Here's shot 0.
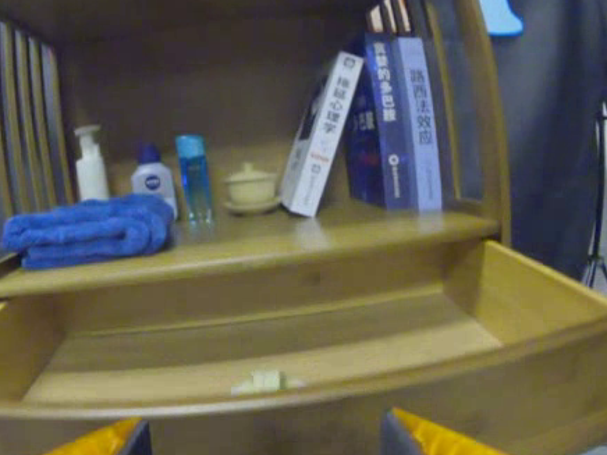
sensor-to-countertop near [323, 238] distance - 46.1 cm.
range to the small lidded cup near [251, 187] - 63.8 cm.
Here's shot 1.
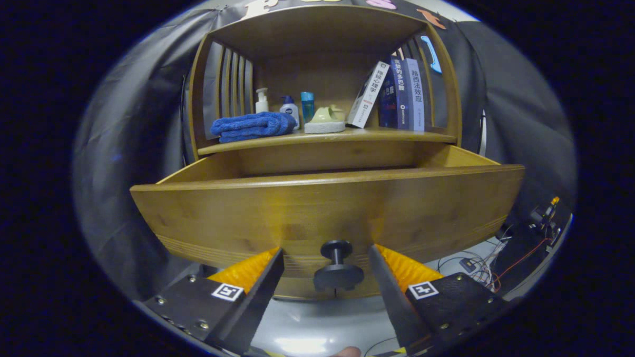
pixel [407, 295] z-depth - 6.2 cm.
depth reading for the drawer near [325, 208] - 12.8 cm.
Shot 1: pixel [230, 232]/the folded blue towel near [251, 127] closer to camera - Pixel [230, 232].
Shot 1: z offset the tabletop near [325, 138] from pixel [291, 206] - 15.2 cm.
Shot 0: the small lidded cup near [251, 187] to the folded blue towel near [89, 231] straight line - 27.2 cm.
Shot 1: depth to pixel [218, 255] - 16.0 cm.
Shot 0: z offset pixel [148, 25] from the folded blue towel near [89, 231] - 21.5 cm.
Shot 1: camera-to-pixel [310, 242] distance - 14.2 cm.
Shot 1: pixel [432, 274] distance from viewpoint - 7.5 cm.
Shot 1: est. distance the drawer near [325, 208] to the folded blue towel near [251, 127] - 28.3 cm.
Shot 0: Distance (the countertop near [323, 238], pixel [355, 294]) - 12.5 cm.
